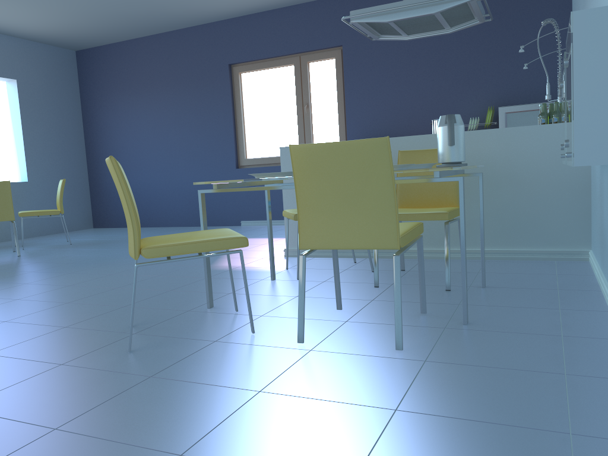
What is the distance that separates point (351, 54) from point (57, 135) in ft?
13.5

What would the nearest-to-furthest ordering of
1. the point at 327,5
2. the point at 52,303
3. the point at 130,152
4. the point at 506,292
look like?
1. the point at 506,292
2. the point at 52,303
3. the point at 327,5
4. the point at 130,152

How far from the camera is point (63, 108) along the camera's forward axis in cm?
718

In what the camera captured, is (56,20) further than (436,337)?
Yes

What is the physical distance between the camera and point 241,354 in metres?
1.79

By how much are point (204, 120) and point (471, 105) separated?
3.22 m

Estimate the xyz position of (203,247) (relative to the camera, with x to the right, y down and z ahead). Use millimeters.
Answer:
(-366, 73, 1927)

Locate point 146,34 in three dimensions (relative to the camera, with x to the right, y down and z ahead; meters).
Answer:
(-2.03, -2.49, 6.78)

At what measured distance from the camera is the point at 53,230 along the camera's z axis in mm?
7014

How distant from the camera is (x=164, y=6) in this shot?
574 cm

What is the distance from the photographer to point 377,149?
5.48 ft

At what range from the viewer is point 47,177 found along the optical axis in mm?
6940

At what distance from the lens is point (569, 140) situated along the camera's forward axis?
1722 mm

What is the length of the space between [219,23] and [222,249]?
5.15m

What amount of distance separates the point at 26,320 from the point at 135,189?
4.99 metres

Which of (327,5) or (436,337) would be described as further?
(327,5)

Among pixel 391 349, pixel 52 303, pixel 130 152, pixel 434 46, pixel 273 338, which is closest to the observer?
pixel 391 349

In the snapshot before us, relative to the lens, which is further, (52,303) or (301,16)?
(301,16)

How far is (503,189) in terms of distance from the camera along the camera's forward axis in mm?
3192

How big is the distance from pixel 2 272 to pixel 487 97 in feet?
15.0

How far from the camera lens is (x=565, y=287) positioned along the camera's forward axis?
246 centimetres

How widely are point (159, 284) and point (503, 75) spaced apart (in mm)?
3902

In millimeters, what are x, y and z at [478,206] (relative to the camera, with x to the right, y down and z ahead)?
(1084, -134, 3263)
